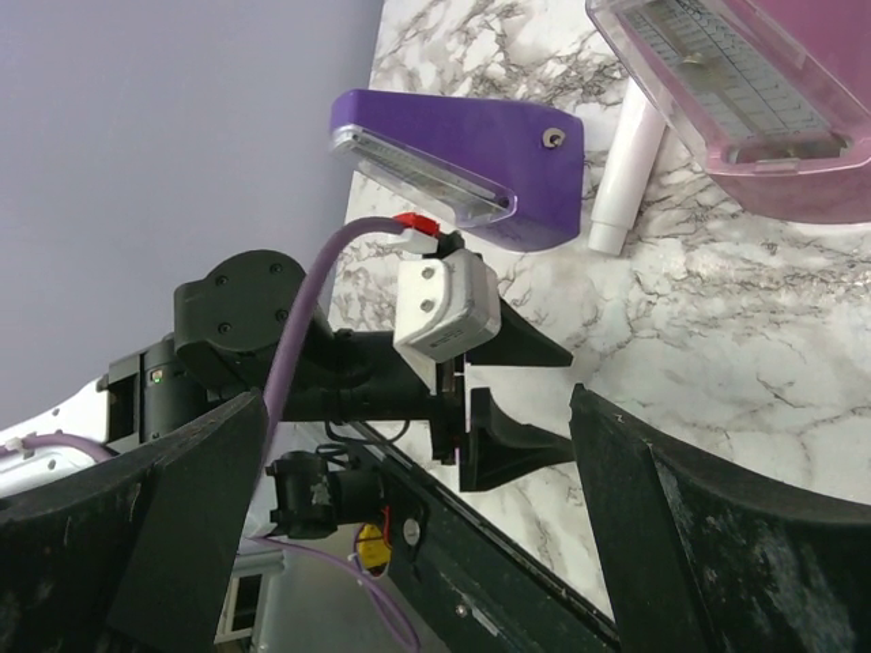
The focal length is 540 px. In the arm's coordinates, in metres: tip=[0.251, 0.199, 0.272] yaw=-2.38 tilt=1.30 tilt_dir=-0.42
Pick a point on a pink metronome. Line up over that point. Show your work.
Pink metronome: at (760, 82)
Spot straight below the gripper: (802, 419)
Offset right in the picture ≈ 0.053 m, after correcting for the viewing angle (in raw pixels, the point is left of the landing spot)
Offset up in the picture ≈ 0.125 m
Picture right, in the arm's axes = (cos(yaw), sin(yaw)) = (cos(-2.38), sin(-2.38)) = (-0.724, -0.690)
Picture up, in the arm's axes = (-sin(yaw), cos(yaw)) = (0.690, -0.724)
Move = offset right × picture right + offset up × picture up = 0.053 × (-0.724, -0.690) + 0.125 × (0.690, -0.724) = (0.048, -0.127) m
New position = tip + move = (0.251, 0.199) + (0.048, -0.127) = (0.299, 0.072) m
Distance to move = √(0.048² + (-0.127)²) = 0.136 m
Lined up before moving (within 0.02 m)? 0.136 ≥ 0.02, so no
